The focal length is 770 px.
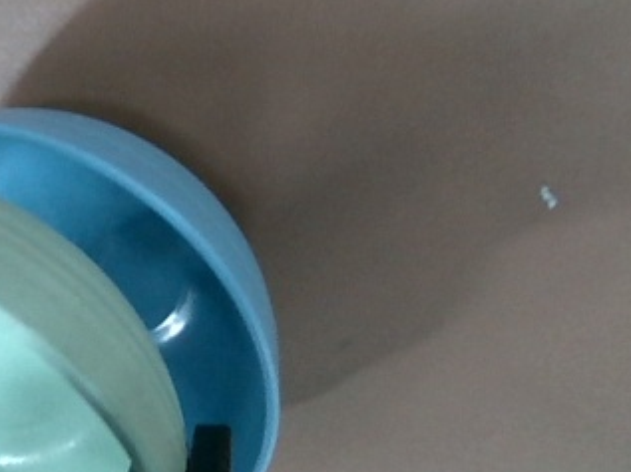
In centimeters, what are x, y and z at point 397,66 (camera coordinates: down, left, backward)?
(-4.2, -2.0, -19.3)

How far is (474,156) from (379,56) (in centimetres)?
3.6

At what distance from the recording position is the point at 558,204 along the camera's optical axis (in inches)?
8.01

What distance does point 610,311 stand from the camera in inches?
8.48

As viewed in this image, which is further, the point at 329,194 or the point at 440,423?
the point at 440,423

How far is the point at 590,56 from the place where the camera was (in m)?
0.185

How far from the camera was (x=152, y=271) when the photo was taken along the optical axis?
0.218 meters

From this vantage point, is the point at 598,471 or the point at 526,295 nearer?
the point at 526,295

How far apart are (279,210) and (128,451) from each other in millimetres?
106

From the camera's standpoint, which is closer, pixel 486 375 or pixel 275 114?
pixel 275 114

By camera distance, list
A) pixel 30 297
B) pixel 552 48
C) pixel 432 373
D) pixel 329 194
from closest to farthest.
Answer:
1. pixel 30 297
2. pixel 552 48
3. pixel 329 194
4. pixel 432 373

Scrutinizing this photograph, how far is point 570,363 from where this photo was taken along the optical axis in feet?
0.736

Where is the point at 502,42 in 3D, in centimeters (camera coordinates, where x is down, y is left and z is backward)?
(-4.6, -4.4, -18.6)

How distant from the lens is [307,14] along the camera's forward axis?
0.622 ft

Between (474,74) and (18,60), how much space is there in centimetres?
12.2

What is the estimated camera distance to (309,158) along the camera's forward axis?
20.7 cm

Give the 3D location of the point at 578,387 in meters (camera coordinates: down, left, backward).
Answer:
(0.042, -0.073, -0.228)

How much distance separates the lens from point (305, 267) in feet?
0.731

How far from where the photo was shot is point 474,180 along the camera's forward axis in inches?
8.03

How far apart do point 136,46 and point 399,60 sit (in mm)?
69

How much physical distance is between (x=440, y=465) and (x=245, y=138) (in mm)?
120

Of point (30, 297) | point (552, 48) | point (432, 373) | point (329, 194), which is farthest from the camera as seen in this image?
point (432, 373)

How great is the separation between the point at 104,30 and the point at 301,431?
0.451 ft
